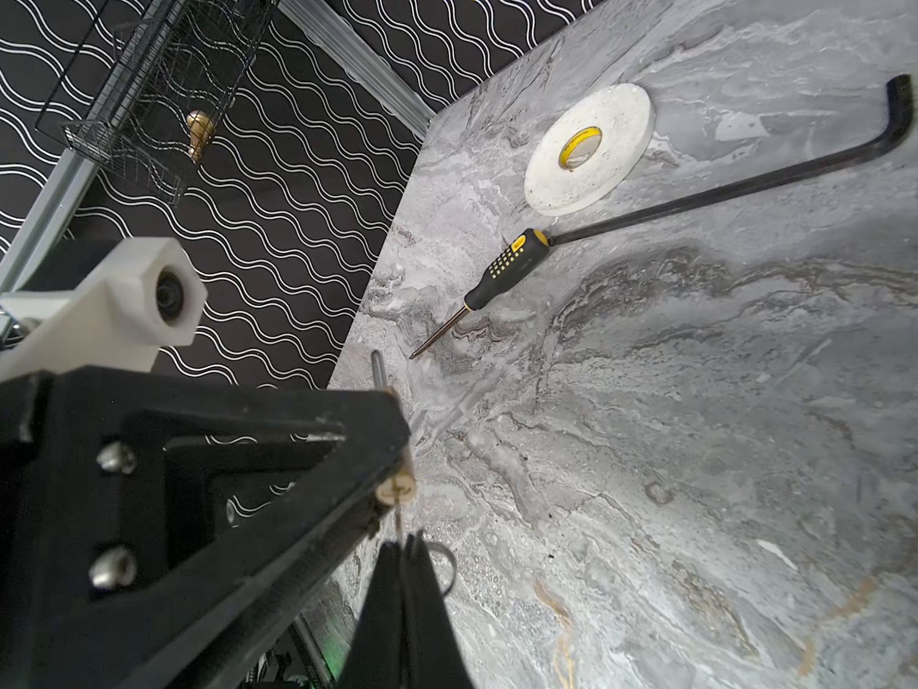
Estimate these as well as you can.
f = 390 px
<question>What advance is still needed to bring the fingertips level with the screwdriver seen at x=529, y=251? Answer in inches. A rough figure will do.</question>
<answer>around 11 inches</answer>
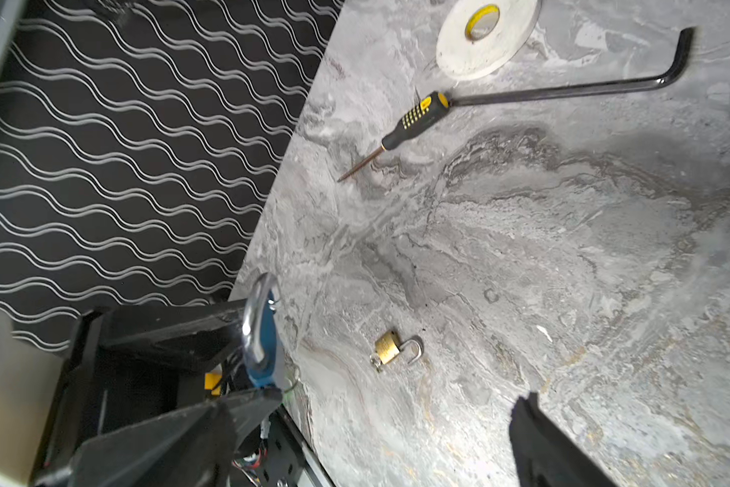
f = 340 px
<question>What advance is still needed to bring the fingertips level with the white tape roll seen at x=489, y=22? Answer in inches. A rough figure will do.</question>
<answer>around 15 inches</answer>
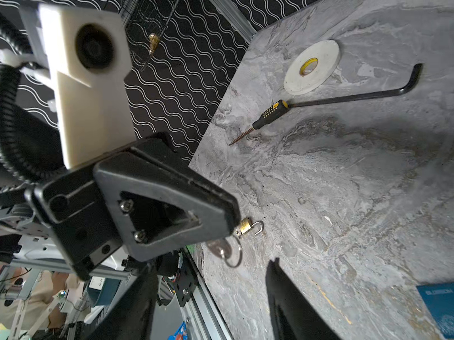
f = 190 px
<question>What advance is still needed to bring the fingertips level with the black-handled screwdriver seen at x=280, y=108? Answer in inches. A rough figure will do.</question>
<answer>around 14 inches</answer>
